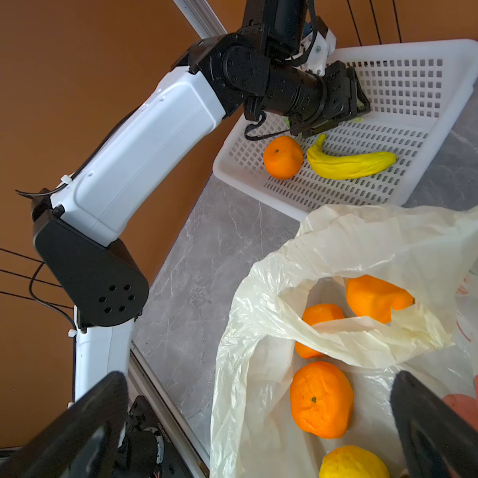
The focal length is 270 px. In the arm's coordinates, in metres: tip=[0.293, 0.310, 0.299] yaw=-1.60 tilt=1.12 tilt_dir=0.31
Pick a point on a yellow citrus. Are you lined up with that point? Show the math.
Yellow citrus: pixel (354, 461)
Spot straight below the gripper: (407, 405)
Gap right in the picture ≈ -0.049 m
Gap up in the picture ≈ -0.045 m
Picture right, in the arm's axes = (cos(yaw), sin(yaw)) = (cos(-1.60), sin(-1.60)) = (-0.029, -1.000)
Picture up, in the arm's axes = (-sin(yaw), cos(yaw)) = (1.000, -0.029)
Move = gap right * picture right + gap up * picture up = -0.049 * (-0.029, -1.000) + (-0.045) * (1.000, -0.029) = (-0.044, 0.050) m
Goal = tip + move = (0.293, 0.310) + (-0.044, 0.050) = (0.249, 0.360) m
Length of the move = sqrt((-0.044)^2 + 0.050^2) = 0.067 m
Lined up (within 0.02 m)? 0.067 >= 0.02, so no
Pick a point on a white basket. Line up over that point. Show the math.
White basket: pixel (464, 74)
Spot straight below the gripper: (407, 405)
Gap right in the picture ≈ 0.152 m
Gap up in the picture ≈ 0.299 m
Picture right, in the arm's axes = (cos(yaw), sin(yaw)) = (cos(-1.60), sin(-1.60)) = (-0.029, -1.000)
Picture up, in the arm's axes = (-sin(yaw), cos(yaw)) = (1.000, -0.029)
Move = gap right * picture right + gap up * picture up = 0.152 * (-0.029, -1.000) + 0.299 * (1.000, -0.029) = (0.295, -0.161) m
Goal = tip + move = (0.293, 0.310) + (0.295, -0.161) = (0.588, 0.149) m
Length of the move = sqrt(0.295^2 + (-0.161)^2) = 0.336 m
Lined up before the move (within 0.02 m)? 0.336 >= 0.02, so no
